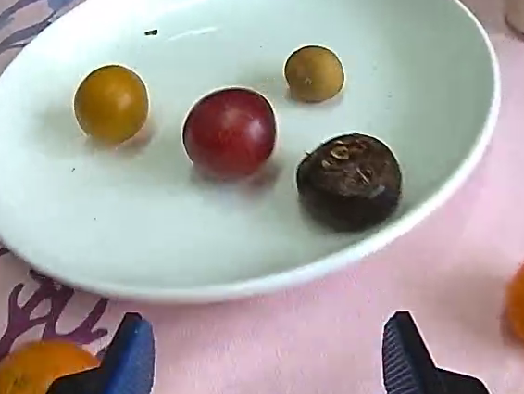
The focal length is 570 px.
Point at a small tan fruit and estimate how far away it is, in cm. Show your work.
Position in the image: (312, 72)
Opposite edges: (283, 74), (344, 74)
Apparent span = 344 - 283 = 61 px
True span ~ 3.0 cm
Depth = focal length * true span / apparent span = 570 * 3.0 / 61 = 28.0 cm
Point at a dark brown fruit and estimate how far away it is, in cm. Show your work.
Position in the image: (349, 182)
Opposite edges: (304, 208), (397, 161)
Apparent span = sqrt((397 - 304)**2 + (208 - 161)**2) = 104 px
True span ~ 4.0 cm
Depth = focal length * true span / apparent span = 570 * 4.0 / 104 = 21.9 cm
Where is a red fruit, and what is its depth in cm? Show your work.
Position in the image: (229, 133)
Opposite edges: (182, 134), (276, 134)
Apparent span = 276 - 182 = 94 px
True span ~ 3.9 cm
Depth = focal length * true span / apparent span = 570 * 3.9 / 94 = 23.6 cm
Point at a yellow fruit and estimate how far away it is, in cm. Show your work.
Position in the image: (111, 103)
Opposite edges: (97, 68), (126, 142)
Apparent span = sqrt((126 - 97)**2 + (142 - 68)**2) = 79 px
True span ~ 3.9 cm
Depth = focal length * true span / apparent span = 570 * 3.9 / 79 = 28.1 cm
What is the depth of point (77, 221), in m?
0.25
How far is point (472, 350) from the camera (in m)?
0.19
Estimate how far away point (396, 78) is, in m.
0.28
